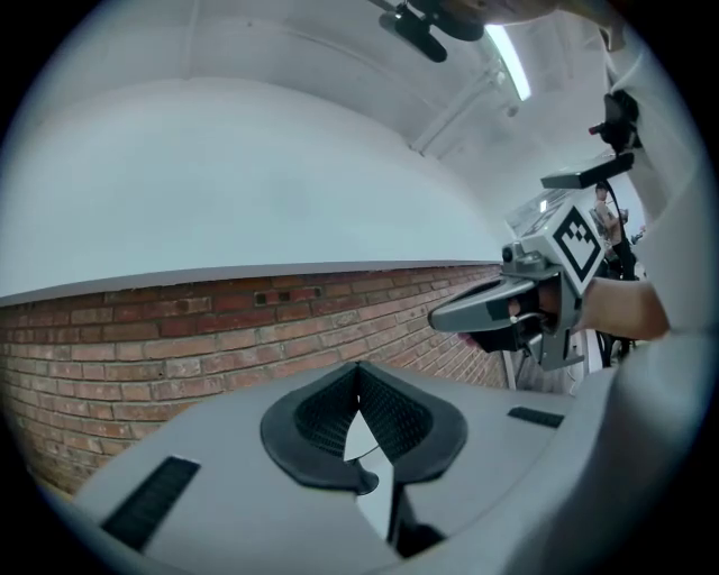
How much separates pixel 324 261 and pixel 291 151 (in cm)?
55.0

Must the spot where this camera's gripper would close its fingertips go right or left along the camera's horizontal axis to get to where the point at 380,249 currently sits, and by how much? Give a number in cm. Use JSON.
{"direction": "right", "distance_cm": 7.7}

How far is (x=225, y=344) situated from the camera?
0.394 m

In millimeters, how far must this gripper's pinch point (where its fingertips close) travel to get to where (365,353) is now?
540

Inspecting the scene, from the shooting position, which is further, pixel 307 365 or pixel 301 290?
pixel 301 290

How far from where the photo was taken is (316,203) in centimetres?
55.7

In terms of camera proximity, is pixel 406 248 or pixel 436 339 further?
pixel 436 339

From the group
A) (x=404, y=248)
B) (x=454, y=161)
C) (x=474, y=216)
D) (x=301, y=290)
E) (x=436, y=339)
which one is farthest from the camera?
(x=454, y=161)

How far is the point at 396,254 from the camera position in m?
0.685

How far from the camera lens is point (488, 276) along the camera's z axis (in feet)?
5.659

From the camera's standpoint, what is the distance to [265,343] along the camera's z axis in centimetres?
45.6

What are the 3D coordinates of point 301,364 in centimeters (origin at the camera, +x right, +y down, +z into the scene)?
(-17.6, 25.0, 48.5)

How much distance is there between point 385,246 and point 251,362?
24.34 inches

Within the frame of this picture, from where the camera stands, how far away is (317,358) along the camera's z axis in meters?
0.516

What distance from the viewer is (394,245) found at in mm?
705

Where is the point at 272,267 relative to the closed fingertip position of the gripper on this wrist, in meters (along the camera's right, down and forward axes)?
(-0.243, -0.099, 0.325)

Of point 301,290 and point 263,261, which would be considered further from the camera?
point 301,290

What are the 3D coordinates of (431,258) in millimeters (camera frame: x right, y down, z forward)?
(383, -133, 835)

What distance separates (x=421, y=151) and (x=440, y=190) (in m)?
0.642

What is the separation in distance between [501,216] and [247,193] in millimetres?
3606

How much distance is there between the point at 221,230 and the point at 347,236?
0.387 metres

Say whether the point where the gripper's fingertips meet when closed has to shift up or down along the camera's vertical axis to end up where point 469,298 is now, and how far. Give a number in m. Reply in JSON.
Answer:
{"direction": "up", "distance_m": 0.040}

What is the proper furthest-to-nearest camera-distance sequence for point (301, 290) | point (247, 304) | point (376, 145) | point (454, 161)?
point (454, 161), point (376, 145), point (301, 290), point (247, 304)

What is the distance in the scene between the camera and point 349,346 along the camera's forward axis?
0.589 meters

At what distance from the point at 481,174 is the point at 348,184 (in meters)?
3.200

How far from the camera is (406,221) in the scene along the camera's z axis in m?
0.833

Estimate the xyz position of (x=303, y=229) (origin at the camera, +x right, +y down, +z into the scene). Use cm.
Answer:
(-16.7, -16.9, 49.5)
